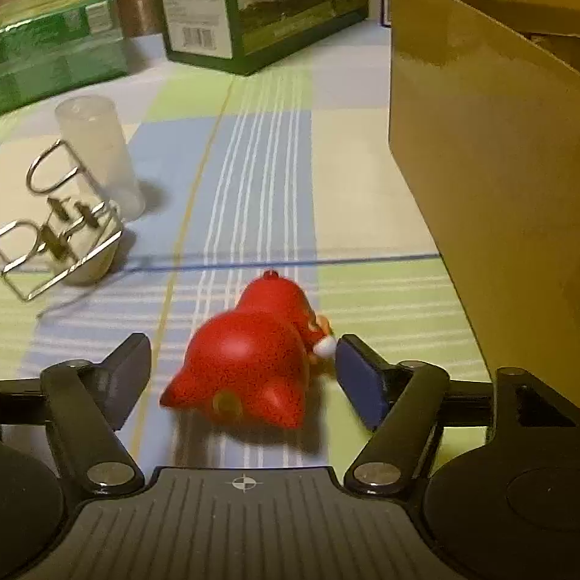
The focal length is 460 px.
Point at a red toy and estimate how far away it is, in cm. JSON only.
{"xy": [245, 360], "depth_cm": 11.9}
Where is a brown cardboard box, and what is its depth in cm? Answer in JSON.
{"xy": [577, 210], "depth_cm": 9.9}
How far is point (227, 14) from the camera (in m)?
0.404
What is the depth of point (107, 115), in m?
0.246
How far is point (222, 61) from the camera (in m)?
0.446
